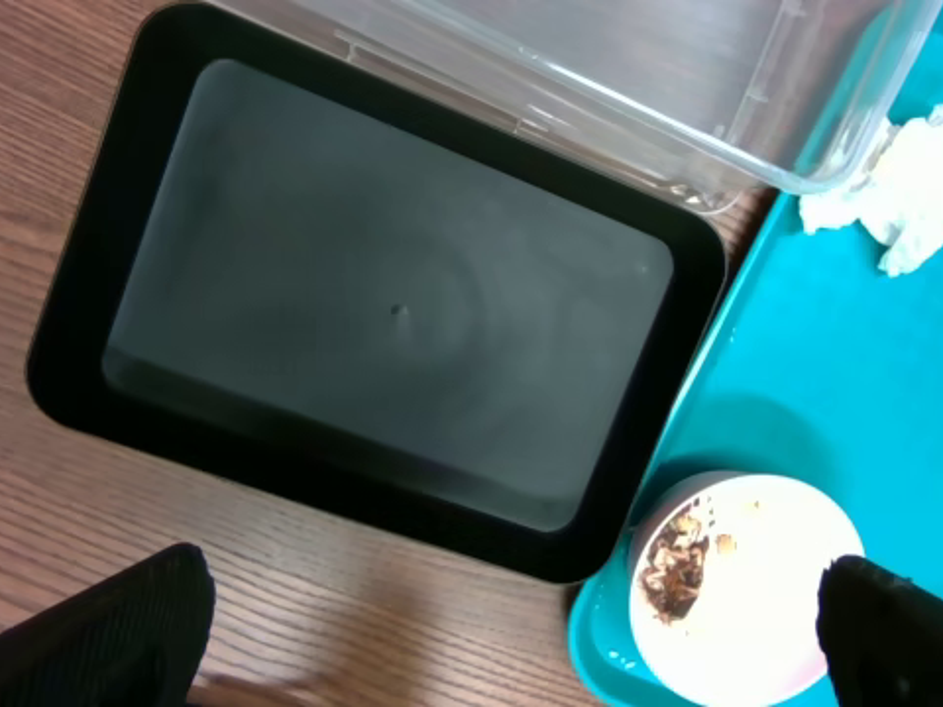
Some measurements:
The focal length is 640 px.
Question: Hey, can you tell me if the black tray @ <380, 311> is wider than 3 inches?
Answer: Yes.

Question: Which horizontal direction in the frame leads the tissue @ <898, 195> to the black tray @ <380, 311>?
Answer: Left.

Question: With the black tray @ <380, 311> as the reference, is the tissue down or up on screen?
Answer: Up.

